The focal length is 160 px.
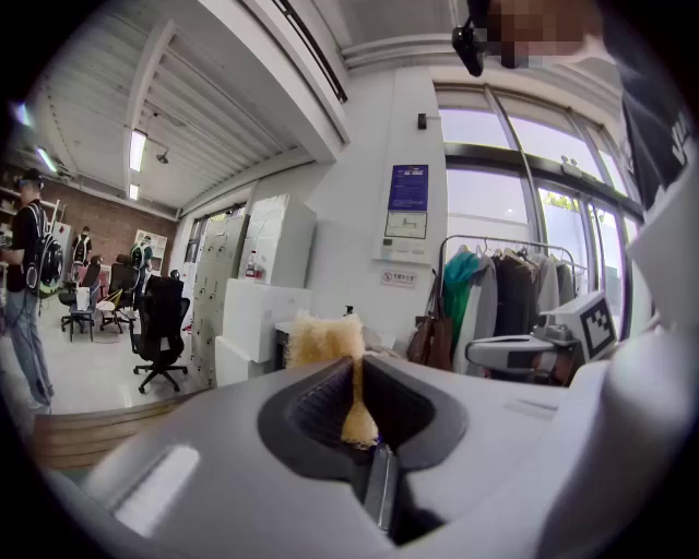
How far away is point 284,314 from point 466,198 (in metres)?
1.96

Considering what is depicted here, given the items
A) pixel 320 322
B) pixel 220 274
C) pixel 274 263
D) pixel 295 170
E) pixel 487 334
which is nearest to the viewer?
pixel 320 322

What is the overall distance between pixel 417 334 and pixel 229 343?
1.32 m

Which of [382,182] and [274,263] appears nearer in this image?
[274,263]

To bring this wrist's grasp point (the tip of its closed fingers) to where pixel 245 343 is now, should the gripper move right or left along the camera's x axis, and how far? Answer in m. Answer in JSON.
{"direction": "left", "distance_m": 0.735}

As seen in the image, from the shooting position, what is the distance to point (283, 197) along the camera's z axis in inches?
43.71

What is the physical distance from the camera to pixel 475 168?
4.182ft

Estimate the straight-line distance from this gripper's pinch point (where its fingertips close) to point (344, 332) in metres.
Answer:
0.02

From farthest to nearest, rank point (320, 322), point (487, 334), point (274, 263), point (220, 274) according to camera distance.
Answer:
point (220, 274)
point (274, 263)
point (487, 334)
point (320, 322)

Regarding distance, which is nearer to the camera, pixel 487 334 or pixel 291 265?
pixel 487 334

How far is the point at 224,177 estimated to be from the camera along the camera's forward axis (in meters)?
2.15

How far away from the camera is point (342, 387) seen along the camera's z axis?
0.09 m

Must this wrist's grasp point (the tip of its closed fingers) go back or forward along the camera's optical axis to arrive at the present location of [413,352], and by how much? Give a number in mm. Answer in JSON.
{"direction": "forward", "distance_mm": 719}

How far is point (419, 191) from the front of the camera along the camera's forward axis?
114.5 cm

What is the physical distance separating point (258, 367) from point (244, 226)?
1.14m

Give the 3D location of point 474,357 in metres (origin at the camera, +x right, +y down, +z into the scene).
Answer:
(0.148, 0.098, 0.163)

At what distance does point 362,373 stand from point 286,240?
1.20 metres

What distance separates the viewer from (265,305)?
93.9 cm

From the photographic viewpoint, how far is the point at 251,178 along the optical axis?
196.8cm

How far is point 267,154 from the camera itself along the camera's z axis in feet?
5.69

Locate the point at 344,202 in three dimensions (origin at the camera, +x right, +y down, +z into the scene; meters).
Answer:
(-0.079, -0.684, 1.405)

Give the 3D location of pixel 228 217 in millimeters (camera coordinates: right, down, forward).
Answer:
(-1228, -597, 1345)

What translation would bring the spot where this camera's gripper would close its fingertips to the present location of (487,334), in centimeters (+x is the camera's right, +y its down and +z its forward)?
(64.5, 22.2, 53.8)

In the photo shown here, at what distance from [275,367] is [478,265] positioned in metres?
1.41

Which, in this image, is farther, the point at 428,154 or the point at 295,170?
the point at 295,170

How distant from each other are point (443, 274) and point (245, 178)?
9.278 ft

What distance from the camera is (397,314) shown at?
1.14 metres
